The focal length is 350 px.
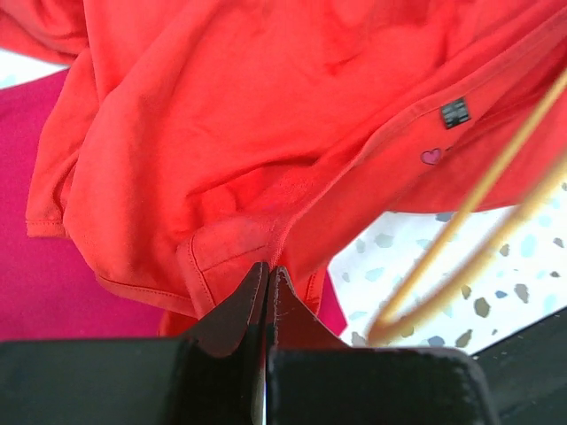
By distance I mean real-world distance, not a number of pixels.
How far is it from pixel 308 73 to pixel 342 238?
4.26 inches

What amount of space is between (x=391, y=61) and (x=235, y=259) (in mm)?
175

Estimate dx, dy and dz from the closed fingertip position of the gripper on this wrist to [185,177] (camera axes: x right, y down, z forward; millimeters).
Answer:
(-50, -46, 46)

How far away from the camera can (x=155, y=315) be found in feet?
0.750

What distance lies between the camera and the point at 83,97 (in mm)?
194

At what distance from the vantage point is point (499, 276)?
0.291 m

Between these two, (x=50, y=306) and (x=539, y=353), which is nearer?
(x=50, y=306)

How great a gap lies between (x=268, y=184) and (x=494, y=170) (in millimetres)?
169

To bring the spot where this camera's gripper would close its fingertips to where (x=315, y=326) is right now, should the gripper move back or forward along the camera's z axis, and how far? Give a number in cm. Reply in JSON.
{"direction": "back", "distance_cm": 6.6}

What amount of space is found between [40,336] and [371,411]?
25.4cm

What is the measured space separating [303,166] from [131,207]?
10.7 cm

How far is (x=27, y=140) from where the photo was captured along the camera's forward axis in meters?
0.204

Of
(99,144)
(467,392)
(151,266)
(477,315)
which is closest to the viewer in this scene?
(467,392)

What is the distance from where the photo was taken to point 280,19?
0.668ft

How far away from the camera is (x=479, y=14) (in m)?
0.232

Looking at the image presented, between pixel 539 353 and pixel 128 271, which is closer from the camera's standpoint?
pixel 128 271

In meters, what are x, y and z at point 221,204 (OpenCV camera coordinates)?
(-0.041, -0.006, 0.212)

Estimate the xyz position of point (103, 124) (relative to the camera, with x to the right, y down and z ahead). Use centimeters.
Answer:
(-9.1, -4.5, 16.8)

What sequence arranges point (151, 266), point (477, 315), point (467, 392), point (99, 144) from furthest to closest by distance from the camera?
point (477, 315)
point (151, 266)
point (99, 144)
point (467, 392)

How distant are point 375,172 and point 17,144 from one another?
0.217 m

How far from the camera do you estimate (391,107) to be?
232mm

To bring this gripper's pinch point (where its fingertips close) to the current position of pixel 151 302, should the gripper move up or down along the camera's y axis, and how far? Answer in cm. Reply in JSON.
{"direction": "down", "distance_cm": 2.4}

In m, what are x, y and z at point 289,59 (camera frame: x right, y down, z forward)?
(0.000, -0.096, 0.213)

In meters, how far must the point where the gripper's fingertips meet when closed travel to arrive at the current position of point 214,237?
0.045

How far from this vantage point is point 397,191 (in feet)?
0.730

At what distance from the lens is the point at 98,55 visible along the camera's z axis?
183 mm

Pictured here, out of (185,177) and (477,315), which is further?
(477,315)
